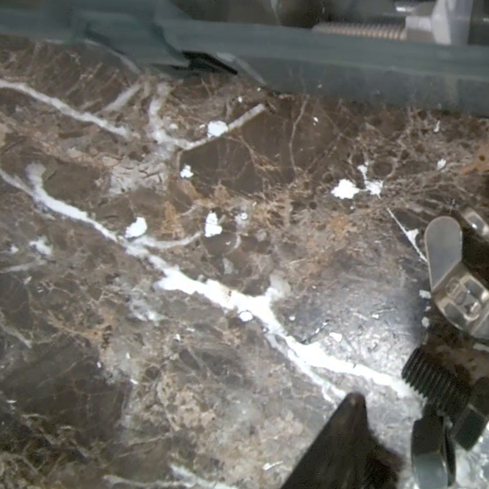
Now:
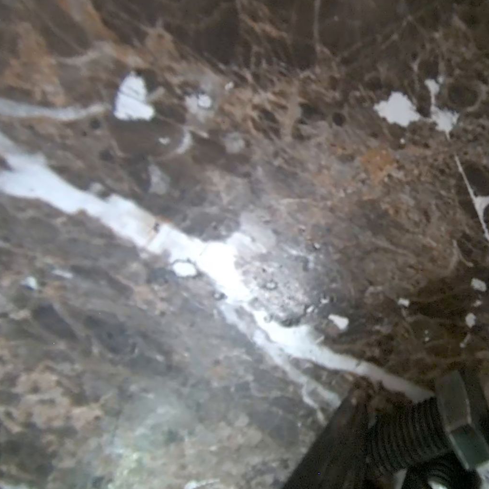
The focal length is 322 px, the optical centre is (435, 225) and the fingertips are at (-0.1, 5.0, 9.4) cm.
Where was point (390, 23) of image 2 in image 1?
[330, 141]
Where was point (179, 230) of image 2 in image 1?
[241, 293]
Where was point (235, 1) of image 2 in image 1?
[251, 159]
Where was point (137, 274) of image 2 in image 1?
[223, 324]
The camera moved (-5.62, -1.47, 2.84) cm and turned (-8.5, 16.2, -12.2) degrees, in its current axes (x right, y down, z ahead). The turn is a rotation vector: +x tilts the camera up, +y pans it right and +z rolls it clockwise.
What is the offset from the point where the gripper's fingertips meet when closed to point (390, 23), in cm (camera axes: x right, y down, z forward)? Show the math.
In image 1: (330, 141)
Lens distortion: small
With the camera's turn undone = (330, 141) rotated by (8.5, -16.2, 12.2) degrees = (237, 35)
Disparity in x = 237 - 390 = -153 px
Pixels from centre = 237 - 435 = -198 px
Depth = (focal length × move right - pixels from centre × move ahead) / disparity = (322 × (-5.62) - (-198) × 2.84) / (-153) = (-1809.64 - (-562.32)) / (-153) = -1247.32 / (-153) = 8.2 cm
Right of the camera ≈ -1.2 cm
Down from the camera ≈ -4.8 cm
From the fingertips = (right, down, depth) - fingertips = (-1.2, -4.8, 8.2) - (-0.1, 5.0, 9.4) = (-1.1, -9.8, -1.2) cm
Between the fingers? no
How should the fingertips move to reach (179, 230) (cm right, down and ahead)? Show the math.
In image 1: (241, 293)
Lens distortion: small
With the camera's turn undone = (241, 293) rotated by (8.5, -16.2, 12.2) degrees = (83, 192)
Disparity in x = 83 - 179 = -96 px
Pixels from centre = 83 - 435 = -352 px
Depth = (focal length × move right - pixels from centre × move ahead) / disparity = (322 × (-5.62) - (-352) × 2.84) / (-96) = (-1809.64 - (-999.68)) / (-96) = -809.96 / (-96) = 8.4 cm
Right of the camera = (x - centre x) × depth / focal length = (179 - 435) × 8.4 / 322 = -6.7 cm
Down from the camera = (y - centre y) × depth / focal length = (230 - 225) × 8.4 / 322 = 0.1 cm
From the fingertips = (right, down, depth) - fingertips = (-6.7, 0.1, 8.4) - (-0.1, 5.0, 9.4) = (-6.6, -4.9, -1.0) cm
Between the fingers? no
